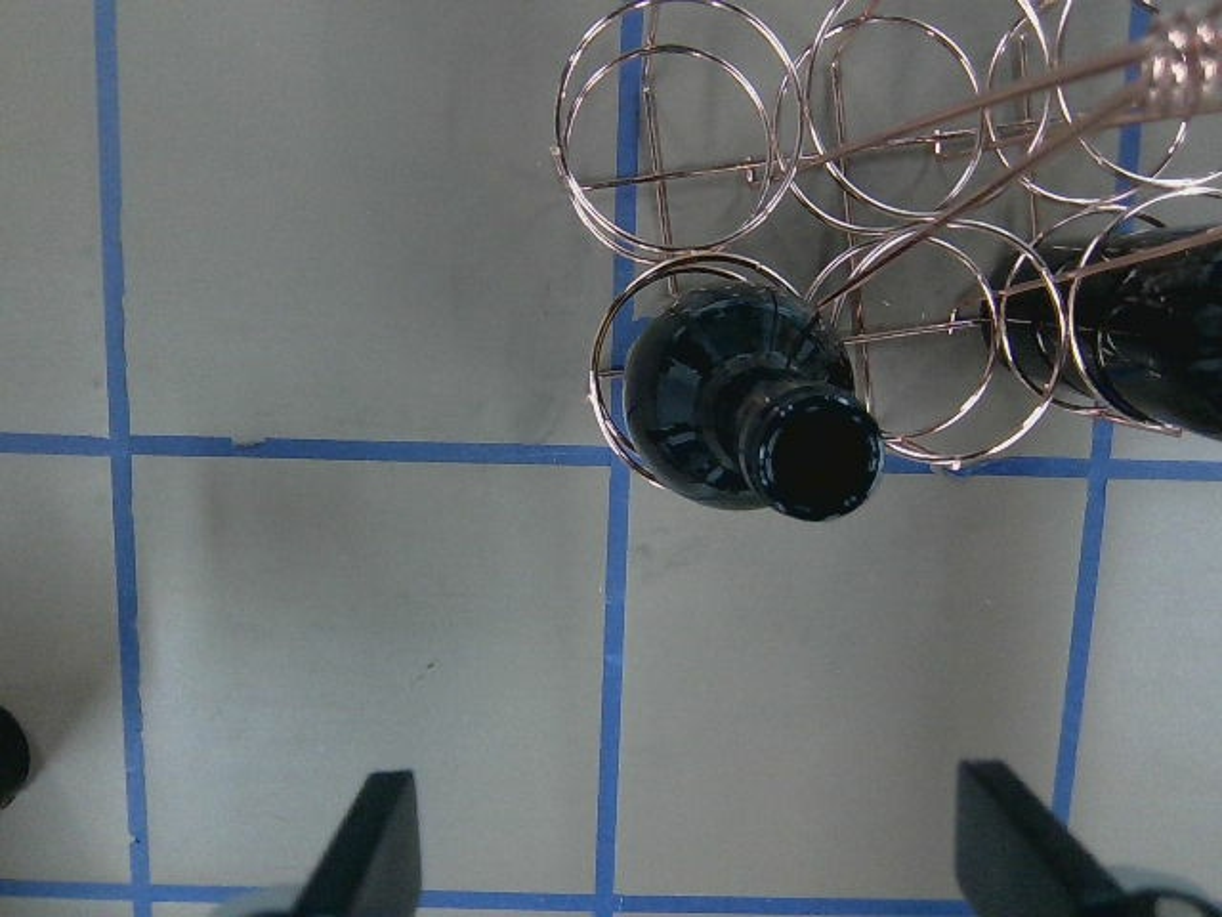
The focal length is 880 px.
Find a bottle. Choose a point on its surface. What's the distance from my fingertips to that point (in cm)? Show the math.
Where the fingertips would meet: at (682, 785), depth ≈ 16.0 cm
Bottle: at (745, 415), depth ≈ 20.1 cm
Ahead = object depth - fingertip depth = 20.1 - 16.0 = 4.1 cm
Right of the fingertips ≈ 1.7 cm
Down from the fingertips ≈ -6.9 cm
Straight-line distance = √(ahead² + right² + down²) = √(4.1² + 1.7² + (-6.9)²) = 8.2 cm
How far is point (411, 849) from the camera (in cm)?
14.1
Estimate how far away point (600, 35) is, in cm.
40.7
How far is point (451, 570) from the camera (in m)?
0.441
